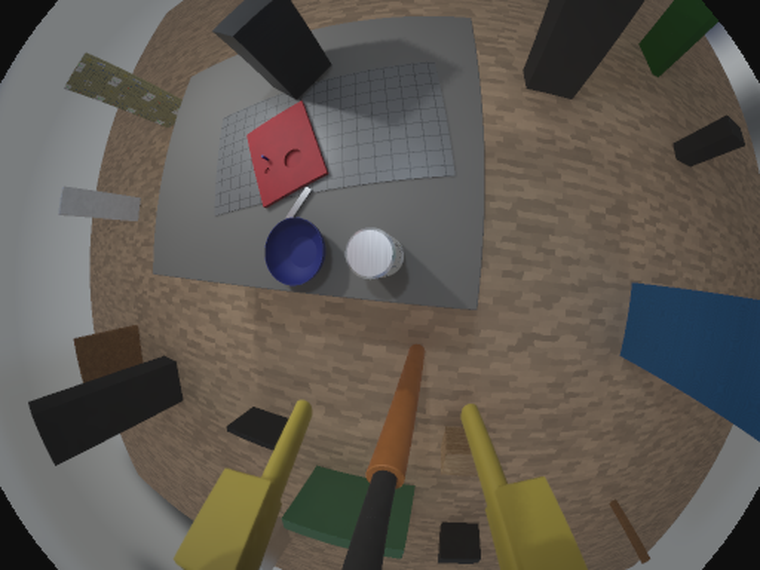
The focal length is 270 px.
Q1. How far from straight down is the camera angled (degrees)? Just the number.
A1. 12

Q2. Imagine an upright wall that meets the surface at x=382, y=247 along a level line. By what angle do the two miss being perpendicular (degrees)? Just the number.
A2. 2

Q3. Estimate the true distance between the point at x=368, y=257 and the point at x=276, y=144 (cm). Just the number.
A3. 35.9

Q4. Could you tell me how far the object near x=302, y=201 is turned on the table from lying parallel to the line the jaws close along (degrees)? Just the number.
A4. 53

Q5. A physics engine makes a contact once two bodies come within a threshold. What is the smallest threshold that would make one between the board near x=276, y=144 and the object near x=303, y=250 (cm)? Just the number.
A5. 6.6

